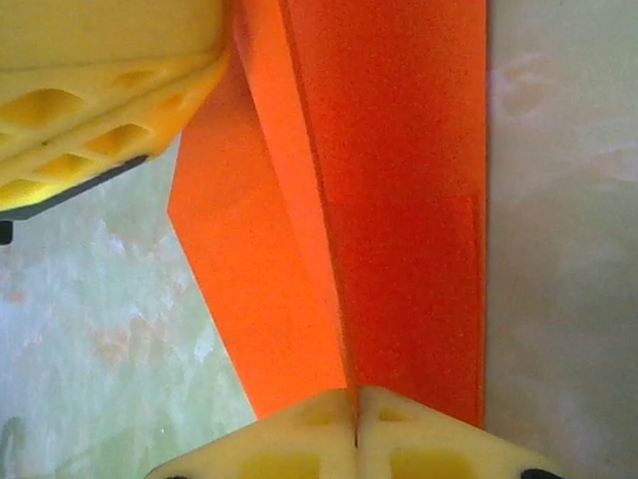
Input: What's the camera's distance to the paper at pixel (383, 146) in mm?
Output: 101 mm.
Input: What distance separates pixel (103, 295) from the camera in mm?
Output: 233 mm.
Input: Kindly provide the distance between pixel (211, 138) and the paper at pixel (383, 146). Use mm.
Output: 66 mm.
